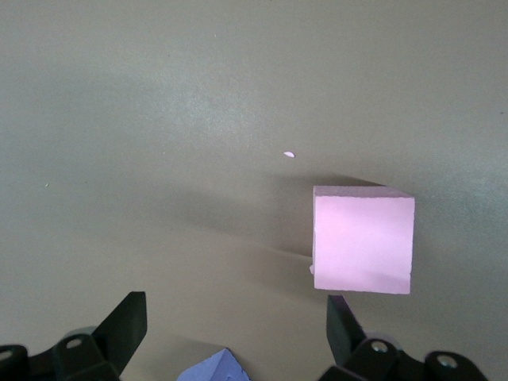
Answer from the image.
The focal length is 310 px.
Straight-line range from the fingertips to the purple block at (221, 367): 0.14 meters.
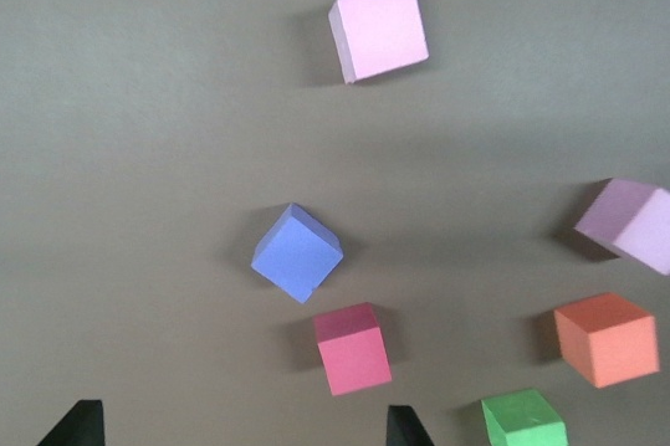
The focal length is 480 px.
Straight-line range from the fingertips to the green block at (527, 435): 0.43 meters.
